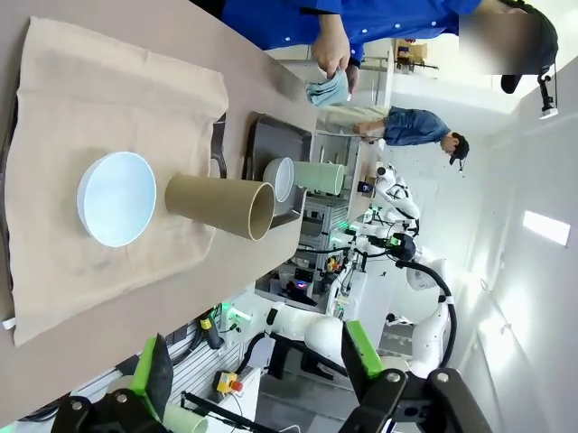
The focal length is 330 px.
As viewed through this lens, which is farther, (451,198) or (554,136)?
(451,198)

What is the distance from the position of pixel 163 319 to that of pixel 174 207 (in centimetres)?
22.1

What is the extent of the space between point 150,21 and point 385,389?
49.7 cm

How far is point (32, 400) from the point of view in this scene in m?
0.30

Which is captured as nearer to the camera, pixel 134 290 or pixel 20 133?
pixel 20 133

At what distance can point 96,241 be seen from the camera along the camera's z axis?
0.39 meters

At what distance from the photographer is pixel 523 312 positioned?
8.180ft

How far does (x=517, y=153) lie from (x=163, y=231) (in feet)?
14.04

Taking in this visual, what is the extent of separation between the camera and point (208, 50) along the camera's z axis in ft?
1.68

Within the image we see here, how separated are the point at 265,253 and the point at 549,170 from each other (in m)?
3.12

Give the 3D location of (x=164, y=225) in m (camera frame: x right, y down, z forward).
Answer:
(-0.190, 0.003, 0.512)

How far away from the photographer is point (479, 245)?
4357 millimetres

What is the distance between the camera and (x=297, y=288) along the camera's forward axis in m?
3.28

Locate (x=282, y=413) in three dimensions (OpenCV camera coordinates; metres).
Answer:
(0.006, 2.156, 3.290)

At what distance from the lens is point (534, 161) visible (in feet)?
9.15

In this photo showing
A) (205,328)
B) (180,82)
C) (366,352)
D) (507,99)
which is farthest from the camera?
(507,99)

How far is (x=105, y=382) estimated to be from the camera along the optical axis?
1.992 feet

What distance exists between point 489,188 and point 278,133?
4639 mm

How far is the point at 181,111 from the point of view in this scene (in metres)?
0.48

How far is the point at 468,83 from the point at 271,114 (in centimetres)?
380.5

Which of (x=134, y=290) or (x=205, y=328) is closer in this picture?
(x=134, y=290)

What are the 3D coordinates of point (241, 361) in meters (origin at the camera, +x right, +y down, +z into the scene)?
(-0.173, 0.594, 1.321)

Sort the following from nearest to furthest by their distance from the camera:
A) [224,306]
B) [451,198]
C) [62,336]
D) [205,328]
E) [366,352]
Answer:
[366,352] < [62,336] < [205,328] < [224,306] < [451,198]
